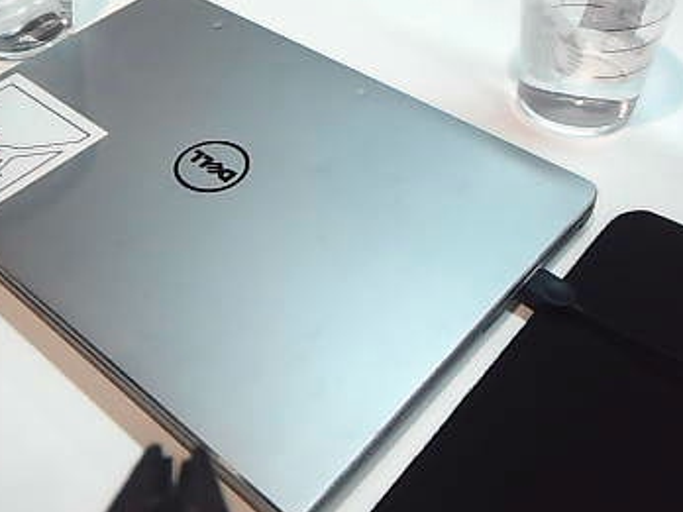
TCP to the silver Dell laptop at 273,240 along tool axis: 10.9 inches
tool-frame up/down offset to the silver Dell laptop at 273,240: Down 7.2 inches
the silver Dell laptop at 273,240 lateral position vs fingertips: Right 0.3 inches
